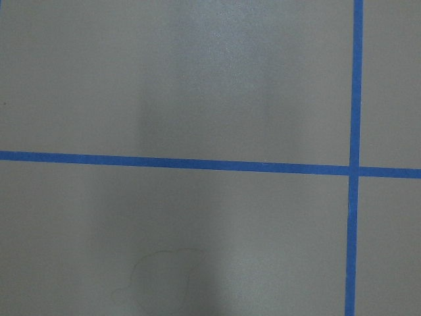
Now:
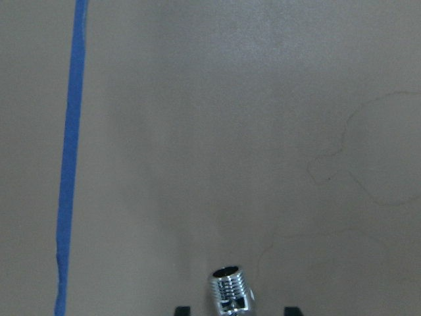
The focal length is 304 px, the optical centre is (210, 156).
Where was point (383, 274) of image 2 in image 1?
out of view
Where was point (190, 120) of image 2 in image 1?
[43, 266]
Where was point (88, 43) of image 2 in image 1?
out of view
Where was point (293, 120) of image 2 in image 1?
[103, 266]
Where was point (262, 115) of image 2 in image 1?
[85, 263]
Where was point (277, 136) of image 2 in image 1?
[94, 276]
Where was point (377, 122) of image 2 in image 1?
[151, 267]
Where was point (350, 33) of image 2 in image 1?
[135, 215]
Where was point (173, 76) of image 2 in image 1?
[33, 239]
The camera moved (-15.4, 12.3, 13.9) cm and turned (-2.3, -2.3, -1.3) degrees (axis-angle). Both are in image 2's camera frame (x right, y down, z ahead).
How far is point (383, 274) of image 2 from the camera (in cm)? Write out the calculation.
Same point in image 1: out of view, so can't triangulate
Depth by eye ≈ 18.6 cm
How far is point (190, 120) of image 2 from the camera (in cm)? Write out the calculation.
Same point in image 1: (43, 266)
Lens distortion: small
Corrected for the turn = (43, 266) rotated by (2.3, 2.3, 1.3) degrees = (58, 247)
Disparity in x = 58 - 190 = -132 px
Pixels from centre = 58 - 210 = -152 px
Depth = (focal length × move right - pixels from centre × move ahead) / disparity = (304 × (-15.4) - (-152) × 13.9) / (-132) = (-4681.6 - (-2112.8)) / (-132) = -2568.8 / (-132) = 19.5 cm
